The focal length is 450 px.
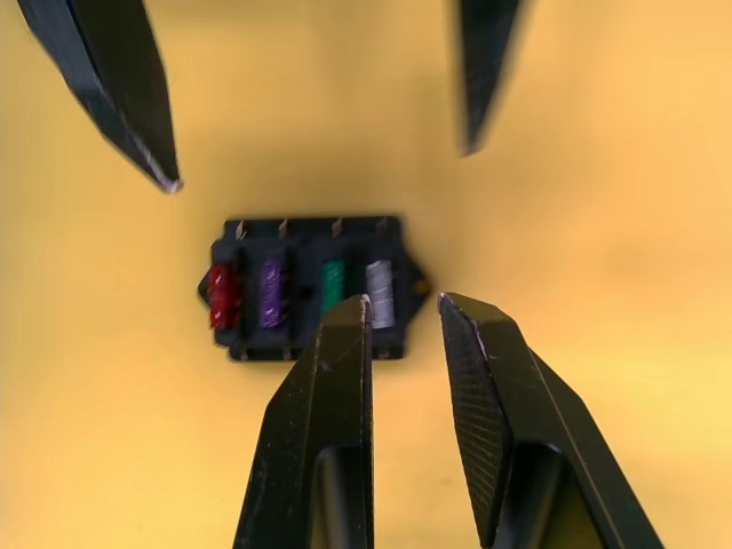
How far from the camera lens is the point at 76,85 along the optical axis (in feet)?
0.283

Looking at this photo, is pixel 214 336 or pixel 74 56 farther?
pixel 214 336

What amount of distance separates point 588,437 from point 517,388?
0.011m

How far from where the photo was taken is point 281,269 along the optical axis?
0.152 m

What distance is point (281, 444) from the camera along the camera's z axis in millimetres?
60

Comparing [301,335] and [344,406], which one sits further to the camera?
[301,335]

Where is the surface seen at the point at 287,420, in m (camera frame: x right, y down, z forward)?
(-0.011, 0.021, 0.063)

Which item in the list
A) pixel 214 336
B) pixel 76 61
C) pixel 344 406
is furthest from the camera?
pixel 214 336

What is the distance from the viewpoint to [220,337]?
0.503ft

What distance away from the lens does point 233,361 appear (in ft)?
0.543

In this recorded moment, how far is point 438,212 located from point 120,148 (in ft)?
0.334

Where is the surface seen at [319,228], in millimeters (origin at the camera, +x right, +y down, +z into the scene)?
(-17, -15, 159)

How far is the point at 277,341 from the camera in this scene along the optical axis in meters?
0.154

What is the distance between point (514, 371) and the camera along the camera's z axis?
0.068 m

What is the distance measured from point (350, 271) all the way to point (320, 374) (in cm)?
8.8

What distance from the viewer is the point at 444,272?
0.527ft

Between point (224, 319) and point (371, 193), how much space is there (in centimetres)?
6.8

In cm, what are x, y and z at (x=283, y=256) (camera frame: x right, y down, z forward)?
(-2.9, -0.5, 15.5)

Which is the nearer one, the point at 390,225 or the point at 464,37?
the point at 464,37

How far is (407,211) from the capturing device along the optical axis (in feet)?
0.534

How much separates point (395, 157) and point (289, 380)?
0.365 feet

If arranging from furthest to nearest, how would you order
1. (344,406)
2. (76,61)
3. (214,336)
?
1. (214,336)
2. (76,61)
3. (344,406)

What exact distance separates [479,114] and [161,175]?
0.074m
